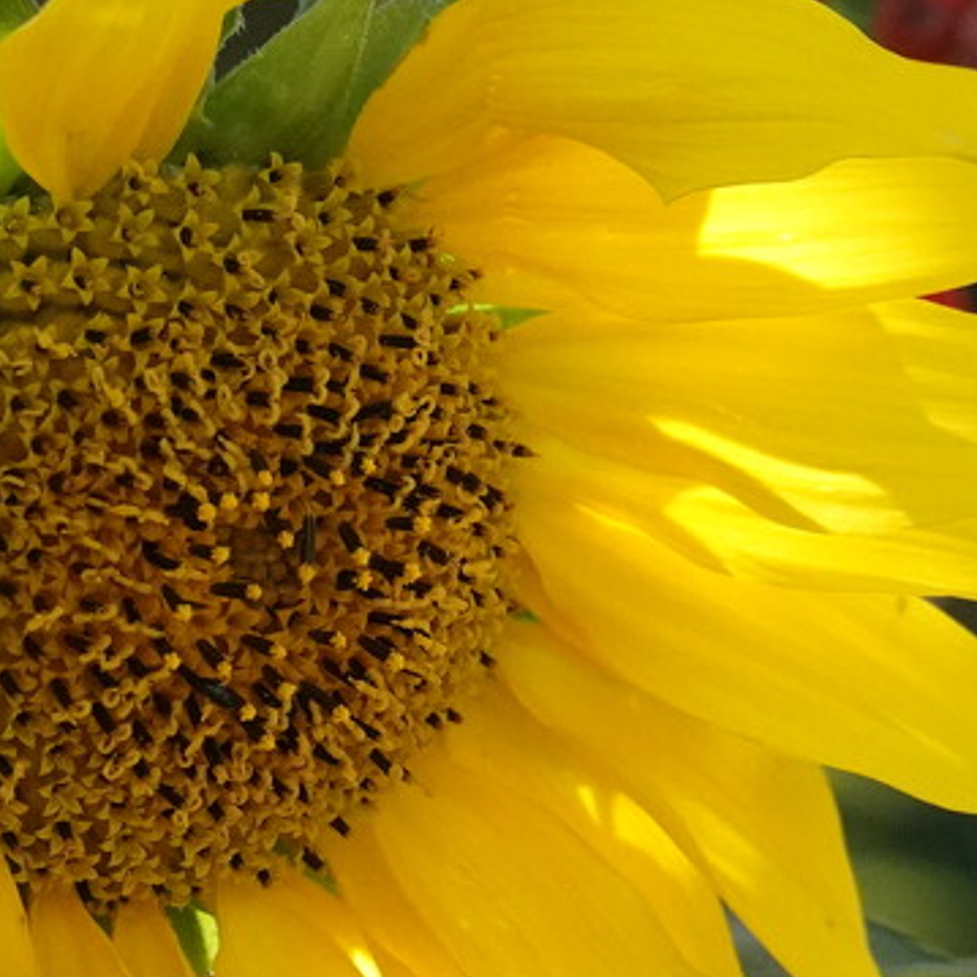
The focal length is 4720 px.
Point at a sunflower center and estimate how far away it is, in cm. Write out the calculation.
Location: (183, 526)
Edge pixels: (28, 883), (333, 175)
Size in the image = √((333 − 28)² + (883 − 175)²) = 771 px
Physical size ≈ 5.7 cm
Depth = focal length × physical size ÷ size in the image = 4720 × 5.7 ÷ 771 = 34.9 cm
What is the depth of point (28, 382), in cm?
33.9
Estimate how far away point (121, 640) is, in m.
0.350
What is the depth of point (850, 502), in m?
0.339
